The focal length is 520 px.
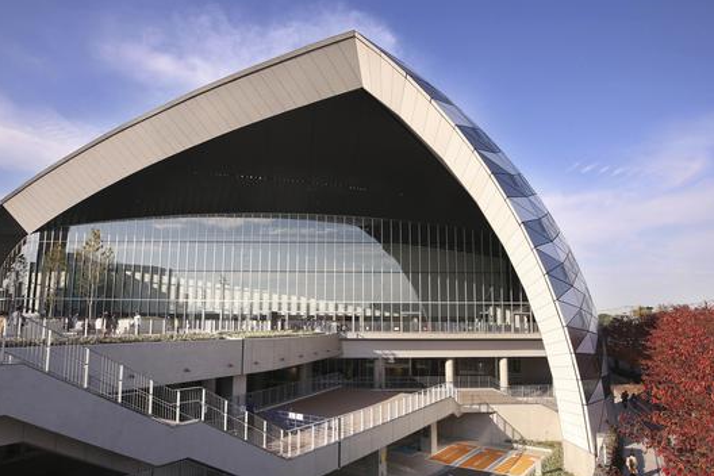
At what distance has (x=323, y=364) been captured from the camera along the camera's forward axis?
124ft

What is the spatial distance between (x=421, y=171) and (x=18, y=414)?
28975 millimetres

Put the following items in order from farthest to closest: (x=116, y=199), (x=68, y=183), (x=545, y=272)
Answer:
(x=116, y=199) → (x=68, y=183) → (x=545, y=272)

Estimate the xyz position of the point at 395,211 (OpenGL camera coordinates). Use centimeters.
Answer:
(296, 203, -4055)

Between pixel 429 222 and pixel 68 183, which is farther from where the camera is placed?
pixel 429 222

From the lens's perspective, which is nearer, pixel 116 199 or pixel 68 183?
pixel 68 183

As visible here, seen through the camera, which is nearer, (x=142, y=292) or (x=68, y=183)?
(x=68, y=183)

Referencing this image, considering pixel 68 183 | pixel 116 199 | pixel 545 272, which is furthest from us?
pixel 116 199

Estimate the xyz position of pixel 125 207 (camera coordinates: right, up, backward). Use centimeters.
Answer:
(-1691, 222, -3779)

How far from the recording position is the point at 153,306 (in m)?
38.6

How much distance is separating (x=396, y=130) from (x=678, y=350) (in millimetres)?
18830

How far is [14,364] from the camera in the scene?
33.5 ft

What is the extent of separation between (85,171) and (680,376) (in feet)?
99.5

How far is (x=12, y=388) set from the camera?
10.2 m

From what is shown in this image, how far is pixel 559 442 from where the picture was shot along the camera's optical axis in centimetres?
3124

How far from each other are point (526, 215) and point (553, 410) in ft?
43.1

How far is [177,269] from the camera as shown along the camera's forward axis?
3932cm

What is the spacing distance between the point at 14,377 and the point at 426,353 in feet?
94.1

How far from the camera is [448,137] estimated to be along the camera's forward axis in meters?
26.9

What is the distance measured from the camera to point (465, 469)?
85.8ft

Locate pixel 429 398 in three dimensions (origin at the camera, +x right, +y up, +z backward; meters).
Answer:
(3.74, -8.30, -26.95)

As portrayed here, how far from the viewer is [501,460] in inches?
1103

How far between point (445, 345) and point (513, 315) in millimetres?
7832
